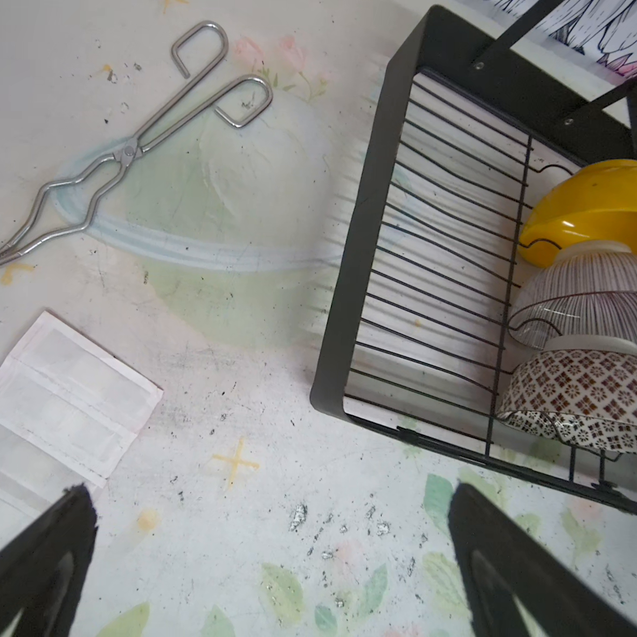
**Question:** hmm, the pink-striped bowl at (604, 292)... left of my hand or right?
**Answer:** right

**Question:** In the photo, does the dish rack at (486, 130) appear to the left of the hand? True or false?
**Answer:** false

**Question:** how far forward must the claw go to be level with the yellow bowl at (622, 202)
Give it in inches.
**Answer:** 6.6 in

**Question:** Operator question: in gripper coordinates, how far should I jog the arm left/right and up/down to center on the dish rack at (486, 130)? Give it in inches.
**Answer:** 8.1 in to the right and 2.7 in up

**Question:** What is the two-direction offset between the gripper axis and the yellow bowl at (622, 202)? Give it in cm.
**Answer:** 22.3 cm to the right and 3.8 cm up

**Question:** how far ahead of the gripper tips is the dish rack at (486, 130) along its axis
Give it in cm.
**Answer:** 31.5 cm

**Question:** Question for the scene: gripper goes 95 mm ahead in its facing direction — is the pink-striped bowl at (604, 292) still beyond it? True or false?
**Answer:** true

